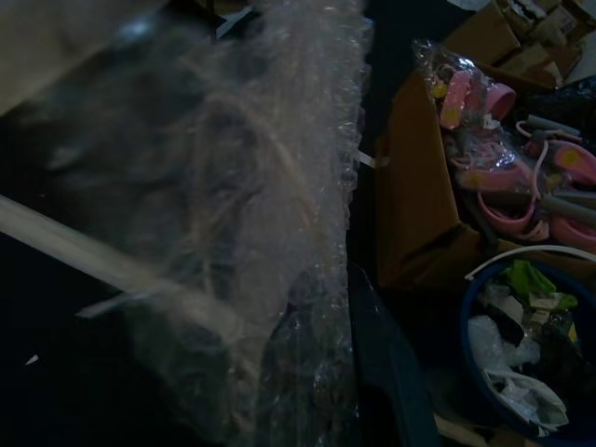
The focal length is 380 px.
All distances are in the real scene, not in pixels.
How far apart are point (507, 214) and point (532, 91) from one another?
428mm

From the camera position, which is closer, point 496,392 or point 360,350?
point 360,350

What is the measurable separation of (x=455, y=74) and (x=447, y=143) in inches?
5.36

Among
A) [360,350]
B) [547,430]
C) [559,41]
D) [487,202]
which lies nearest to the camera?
[360,350]

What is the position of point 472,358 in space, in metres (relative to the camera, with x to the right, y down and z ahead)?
(0.244, 0.195, 0.524)

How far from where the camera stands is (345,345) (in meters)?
0.079

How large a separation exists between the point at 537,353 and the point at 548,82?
79.7cm

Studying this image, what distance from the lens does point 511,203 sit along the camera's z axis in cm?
62.6

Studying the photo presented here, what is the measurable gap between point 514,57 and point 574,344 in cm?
87.9

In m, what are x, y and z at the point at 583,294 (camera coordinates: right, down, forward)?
(0.431, 0.114, 0.566)

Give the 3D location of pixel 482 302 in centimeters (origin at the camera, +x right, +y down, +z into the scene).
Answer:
(29.3, 13.1, 59.6)

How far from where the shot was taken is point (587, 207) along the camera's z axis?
1.946ft

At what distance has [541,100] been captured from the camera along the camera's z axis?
810mm

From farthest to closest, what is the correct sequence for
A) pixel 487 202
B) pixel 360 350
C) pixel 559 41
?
1. pixel 559 41
2. pixel 487 202
3. pixel 360 350

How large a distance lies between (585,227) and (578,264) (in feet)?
0.190

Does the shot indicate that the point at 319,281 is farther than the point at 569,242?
No

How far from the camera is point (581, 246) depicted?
1.930 ft

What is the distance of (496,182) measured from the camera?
623 mm

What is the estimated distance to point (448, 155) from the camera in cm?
68.7

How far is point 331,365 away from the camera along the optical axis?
7.9 centimetres

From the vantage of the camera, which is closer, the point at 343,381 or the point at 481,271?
the point at 343,381

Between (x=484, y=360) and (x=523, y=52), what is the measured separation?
3.101 ft

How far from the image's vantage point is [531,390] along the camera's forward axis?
0.513 m
